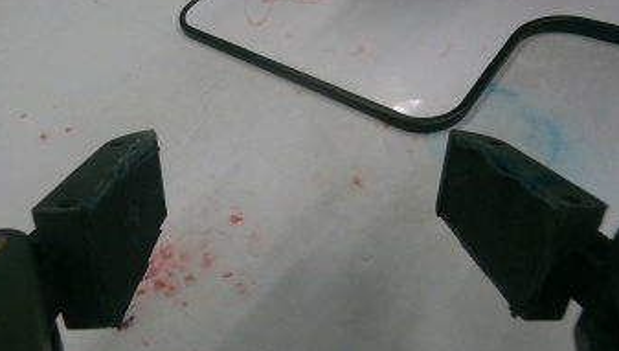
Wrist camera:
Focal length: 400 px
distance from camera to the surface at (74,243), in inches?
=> 2.8 in
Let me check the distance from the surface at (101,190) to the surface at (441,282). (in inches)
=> 3.8 in
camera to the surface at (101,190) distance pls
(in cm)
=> 7.6 cm
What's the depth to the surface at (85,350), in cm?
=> 12.1 cm
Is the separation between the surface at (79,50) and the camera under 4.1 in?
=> no
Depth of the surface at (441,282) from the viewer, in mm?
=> 122 mm
